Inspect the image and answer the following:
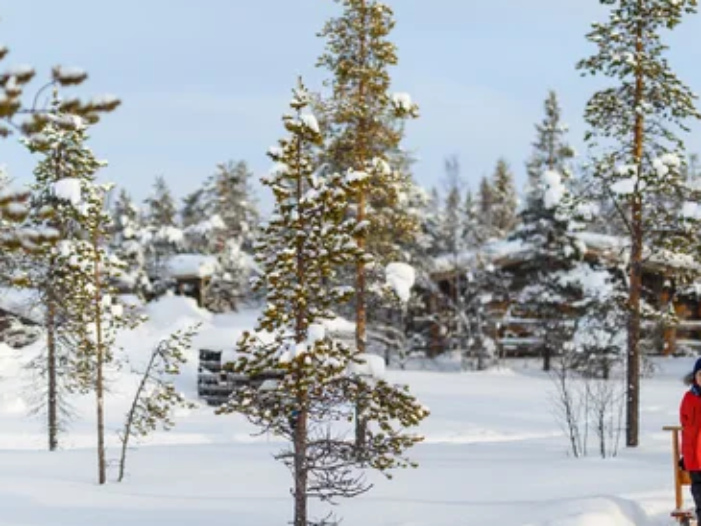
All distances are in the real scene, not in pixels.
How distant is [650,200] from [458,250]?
86.4ft

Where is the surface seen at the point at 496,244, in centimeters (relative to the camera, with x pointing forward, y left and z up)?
(4531, -718, 90)

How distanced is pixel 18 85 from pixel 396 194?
17.7 meters

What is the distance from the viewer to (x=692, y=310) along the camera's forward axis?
155ft

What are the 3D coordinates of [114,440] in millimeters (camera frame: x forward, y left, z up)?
(28419, 7268, -5461)

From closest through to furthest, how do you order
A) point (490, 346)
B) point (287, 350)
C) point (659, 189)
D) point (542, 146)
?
point (287, 350) < point (659, 189) < point (490, 346) < point (542, 146)

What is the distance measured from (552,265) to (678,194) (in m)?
20.7

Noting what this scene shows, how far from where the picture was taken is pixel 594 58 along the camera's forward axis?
21.3m

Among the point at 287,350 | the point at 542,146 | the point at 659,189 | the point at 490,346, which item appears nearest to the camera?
the point at 287,350

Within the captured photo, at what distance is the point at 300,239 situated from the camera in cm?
1237

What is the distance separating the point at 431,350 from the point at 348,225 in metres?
36.6

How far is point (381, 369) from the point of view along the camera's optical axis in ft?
89.9

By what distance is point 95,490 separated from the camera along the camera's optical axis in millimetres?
18338

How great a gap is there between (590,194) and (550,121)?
109ft

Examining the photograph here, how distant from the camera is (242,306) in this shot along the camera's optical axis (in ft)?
193

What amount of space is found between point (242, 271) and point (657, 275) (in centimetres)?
2477

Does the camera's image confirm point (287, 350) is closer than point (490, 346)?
Yes

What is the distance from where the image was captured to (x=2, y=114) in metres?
5.61

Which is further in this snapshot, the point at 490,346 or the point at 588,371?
the point at 490,346

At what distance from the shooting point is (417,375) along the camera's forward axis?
1501 inches

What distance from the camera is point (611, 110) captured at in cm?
2138

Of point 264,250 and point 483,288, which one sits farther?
point 483,288
